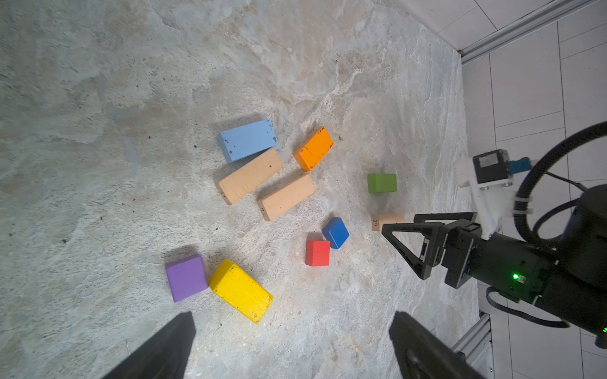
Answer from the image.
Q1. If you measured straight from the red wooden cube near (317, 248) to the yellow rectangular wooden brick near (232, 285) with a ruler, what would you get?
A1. 116 mm

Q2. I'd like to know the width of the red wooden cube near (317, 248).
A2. 31 mm

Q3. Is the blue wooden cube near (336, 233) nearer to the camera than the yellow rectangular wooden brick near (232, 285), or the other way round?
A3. the yellow rectangular wooden brick

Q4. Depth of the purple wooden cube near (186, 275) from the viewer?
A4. 188 mm

